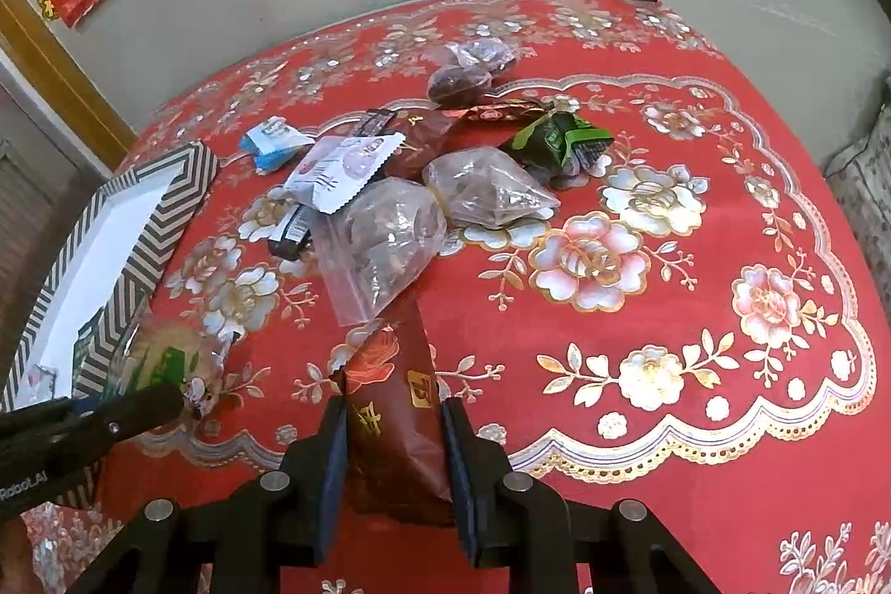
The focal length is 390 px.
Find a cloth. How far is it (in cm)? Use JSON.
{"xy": [717, 379], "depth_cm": 12.3}
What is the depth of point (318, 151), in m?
0.23
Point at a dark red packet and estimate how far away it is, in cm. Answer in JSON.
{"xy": [396, 476], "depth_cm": 10.1}
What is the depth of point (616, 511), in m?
0.07
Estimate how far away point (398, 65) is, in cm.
31.8
